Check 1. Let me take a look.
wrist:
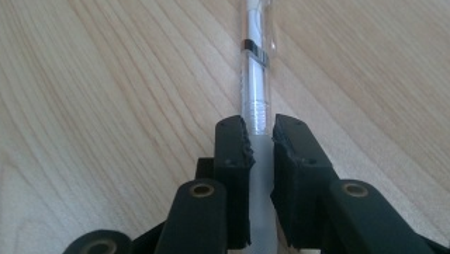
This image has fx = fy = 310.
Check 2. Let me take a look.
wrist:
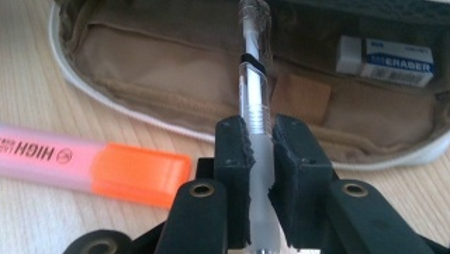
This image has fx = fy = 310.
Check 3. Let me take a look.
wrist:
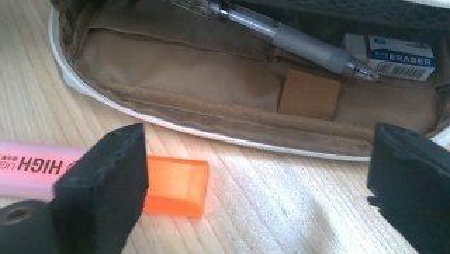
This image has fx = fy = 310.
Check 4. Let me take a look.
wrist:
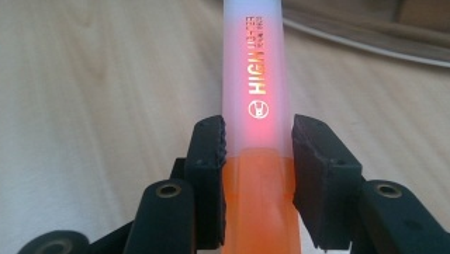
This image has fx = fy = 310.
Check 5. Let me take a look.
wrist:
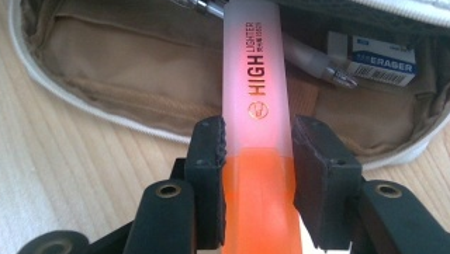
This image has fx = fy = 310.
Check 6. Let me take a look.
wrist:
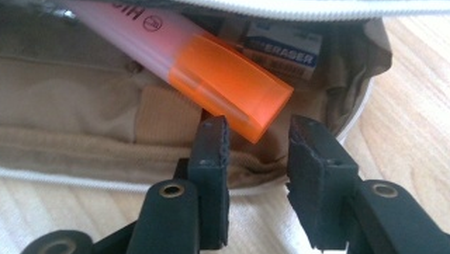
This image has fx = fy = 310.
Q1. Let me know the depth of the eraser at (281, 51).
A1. It's roughly 126 mm from the lens.

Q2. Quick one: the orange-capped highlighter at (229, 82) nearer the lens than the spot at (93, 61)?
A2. Yes

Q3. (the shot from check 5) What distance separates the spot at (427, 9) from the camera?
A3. Approximately 86 mm.

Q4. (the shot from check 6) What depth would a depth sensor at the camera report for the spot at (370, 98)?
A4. Approximately 135 mm.

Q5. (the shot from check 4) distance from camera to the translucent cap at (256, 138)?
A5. Estimated at 86 mm.

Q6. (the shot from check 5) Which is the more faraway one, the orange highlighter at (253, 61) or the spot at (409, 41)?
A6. It's the spot at (409, 41).

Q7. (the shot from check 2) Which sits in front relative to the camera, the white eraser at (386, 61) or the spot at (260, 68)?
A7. That's the spot at (260, 68).

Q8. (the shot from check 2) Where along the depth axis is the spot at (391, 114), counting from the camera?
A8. Roughly 143 mm from the viewpoint.

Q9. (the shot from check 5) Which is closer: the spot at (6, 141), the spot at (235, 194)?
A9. Closer: the spot at (235, 194)

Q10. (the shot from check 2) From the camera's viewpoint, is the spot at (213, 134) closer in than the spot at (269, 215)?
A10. No

